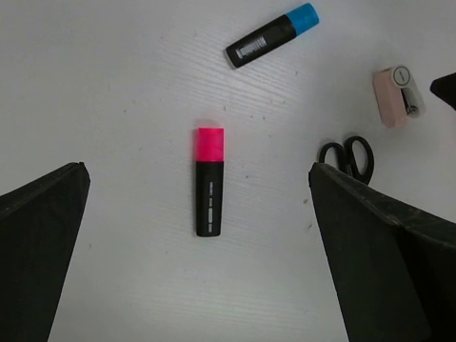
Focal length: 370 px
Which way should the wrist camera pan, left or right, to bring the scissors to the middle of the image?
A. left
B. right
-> B
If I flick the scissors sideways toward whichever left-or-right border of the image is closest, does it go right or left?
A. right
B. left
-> A
